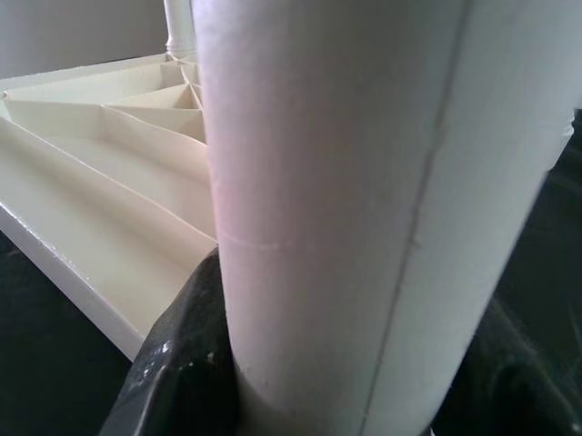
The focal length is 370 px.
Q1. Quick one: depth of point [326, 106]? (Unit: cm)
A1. around 4.7 cm

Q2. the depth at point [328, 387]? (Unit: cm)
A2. around 5.4 cm

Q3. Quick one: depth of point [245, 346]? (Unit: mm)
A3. around 56 mm

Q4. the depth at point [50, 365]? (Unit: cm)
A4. around 15.6 cm

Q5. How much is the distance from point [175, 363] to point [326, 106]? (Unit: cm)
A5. around 4.2 cm

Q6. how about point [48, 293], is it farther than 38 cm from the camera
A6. no

